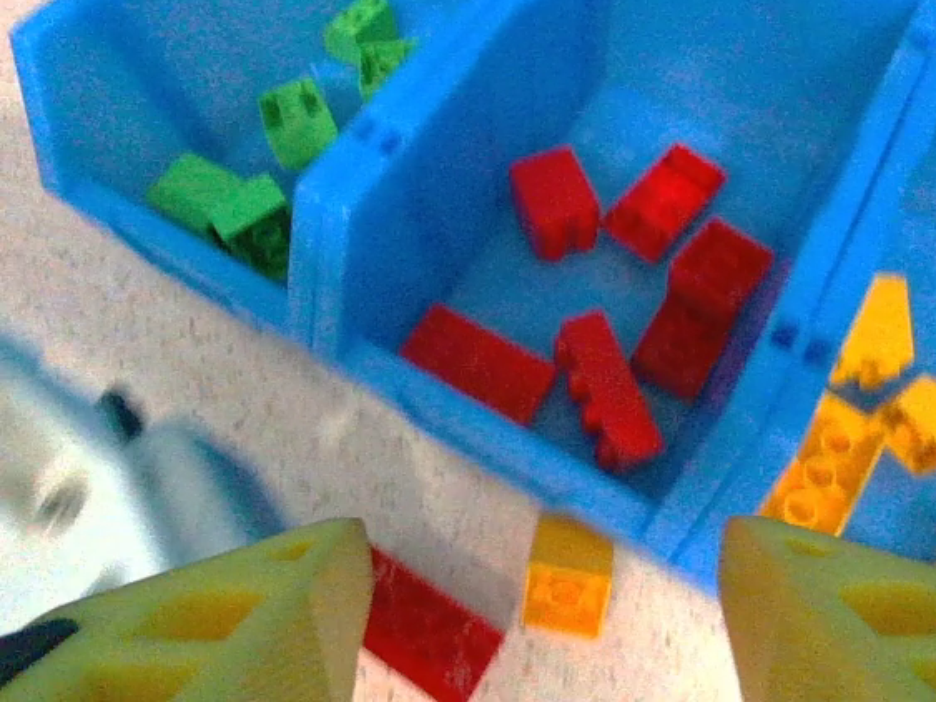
For a straight-on approach to the red lego near (424,627), shift the end effector 1.7 in to the left and 5.5 in down.
The approach depth from the fingertips to the red lego near (424,627) is about 3.7 in.
